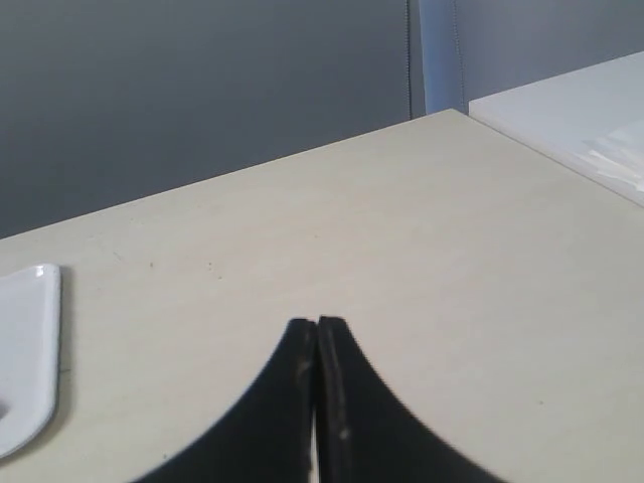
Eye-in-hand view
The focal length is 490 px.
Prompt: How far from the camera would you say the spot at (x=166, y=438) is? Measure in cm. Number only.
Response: 33.3

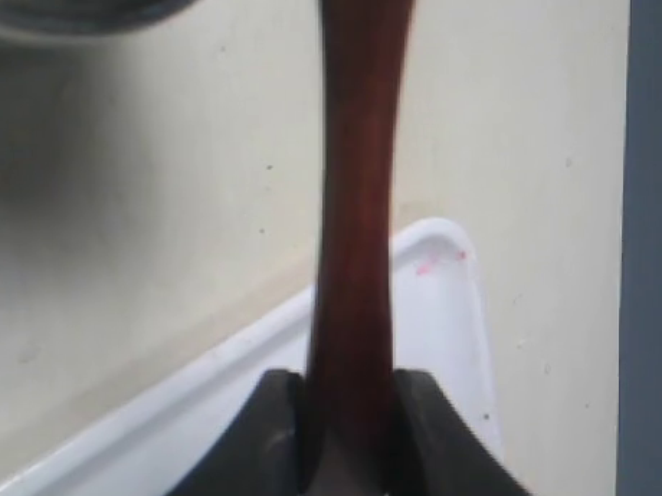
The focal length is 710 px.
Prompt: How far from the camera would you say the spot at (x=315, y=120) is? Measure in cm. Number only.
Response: 21.2

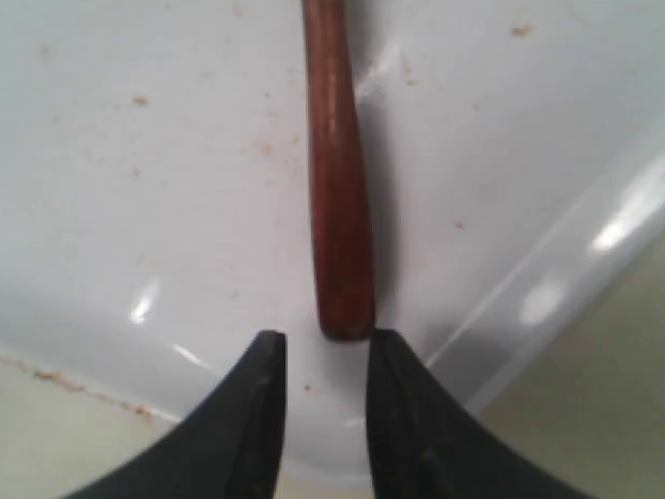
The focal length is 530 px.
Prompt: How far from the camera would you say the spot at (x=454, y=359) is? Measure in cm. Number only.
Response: 15.6

